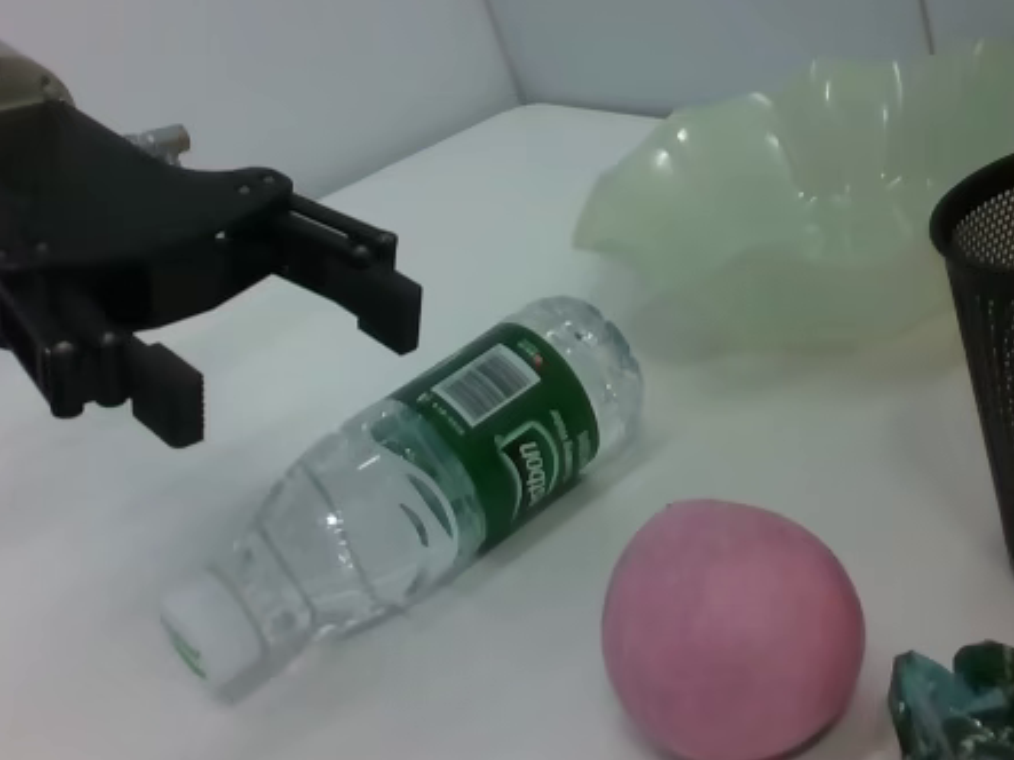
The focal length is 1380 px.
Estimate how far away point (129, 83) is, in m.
0.882
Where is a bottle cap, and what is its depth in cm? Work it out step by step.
Location: (214, 632)
Endpoints: (181, 586), (240, 674)
Apparent size = √((240 - 181)² + (674 - 586)²) = 106 px
Real size ≈ 3.2 cm
Depth = focal length × real size / apparent size = 1380 × 3.2 / 106 = 41.7 cm
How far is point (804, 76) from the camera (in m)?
0.644
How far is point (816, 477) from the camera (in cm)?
45.5
